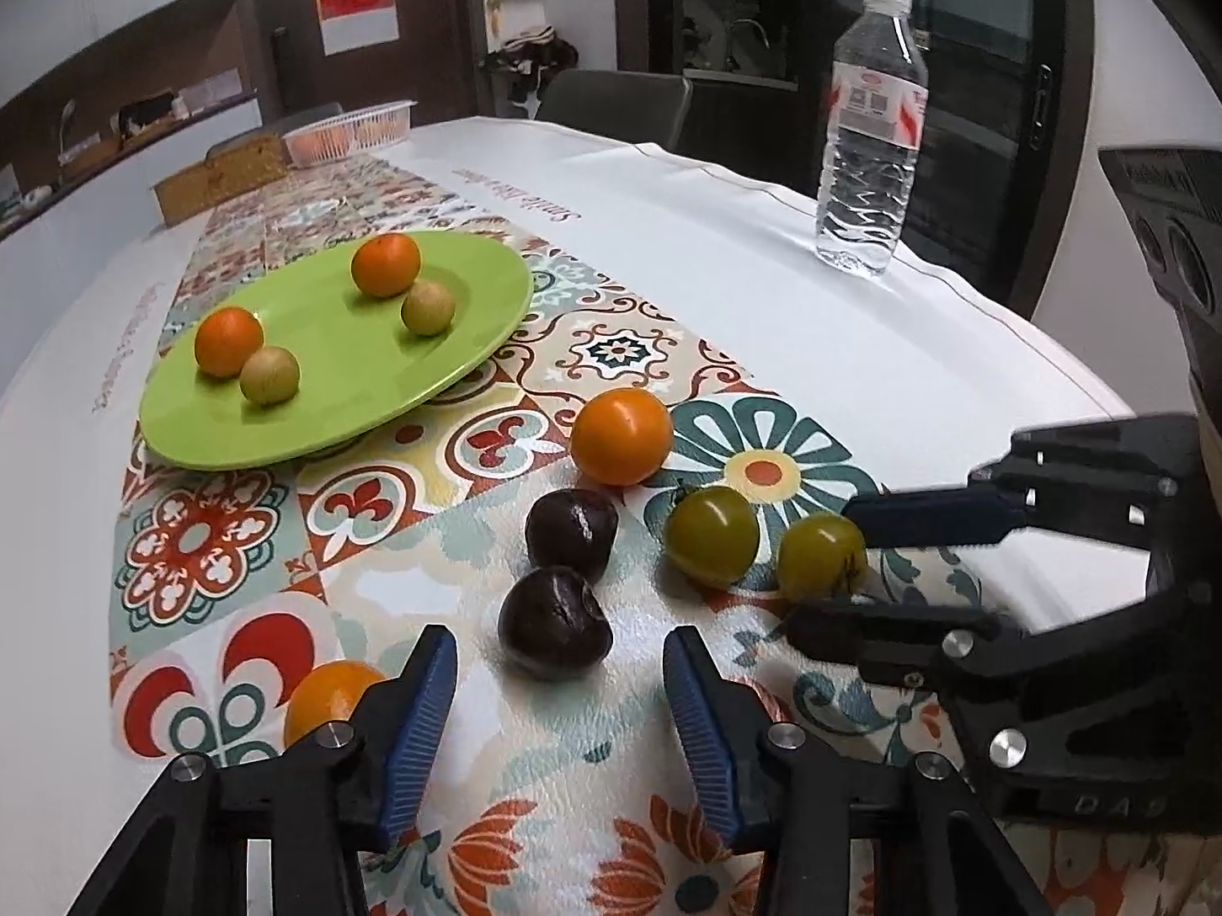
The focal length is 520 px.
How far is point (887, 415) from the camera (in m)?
0.194
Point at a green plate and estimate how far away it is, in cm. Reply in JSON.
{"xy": [365, 368], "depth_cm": 22.3}
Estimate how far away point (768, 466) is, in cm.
17.6
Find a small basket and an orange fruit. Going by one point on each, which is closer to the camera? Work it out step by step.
Small basket: pixel (365, 129), depth ≈ 67.7 cm
Orange fruit: pixel (623, 429), depth ≈ 15.6 cm
Comparison: 15.6 < 67.7
Closer to the camera: orange fruit
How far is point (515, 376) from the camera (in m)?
0.218
